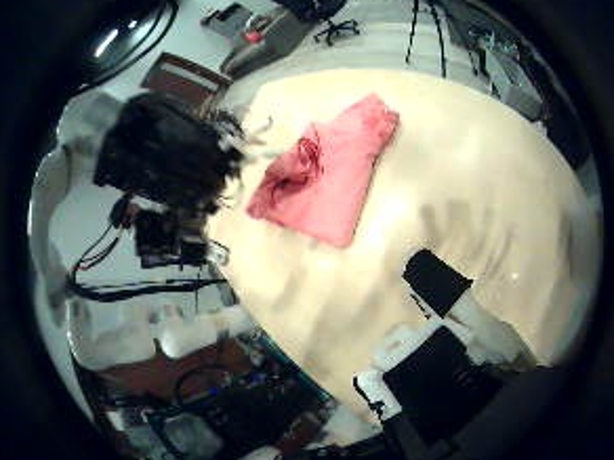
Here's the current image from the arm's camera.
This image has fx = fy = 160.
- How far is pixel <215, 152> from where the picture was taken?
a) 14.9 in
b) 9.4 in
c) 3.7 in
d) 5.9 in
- d) 5.9 in
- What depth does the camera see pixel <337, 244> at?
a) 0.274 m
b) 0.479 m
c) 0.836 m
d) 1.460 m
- a) 0.274 m
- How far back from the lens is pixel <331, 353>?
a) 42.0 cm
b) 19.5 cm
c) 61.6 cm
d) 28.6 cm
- d) 28.6 cm
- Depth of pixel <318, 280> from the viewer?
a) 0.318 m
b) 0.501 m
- a) 0.318 m
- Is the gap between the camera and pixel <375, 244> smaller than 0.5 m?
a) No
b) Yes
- b) Yes
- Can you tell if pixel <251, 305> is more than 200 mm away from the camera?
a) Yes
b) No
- a) Yes
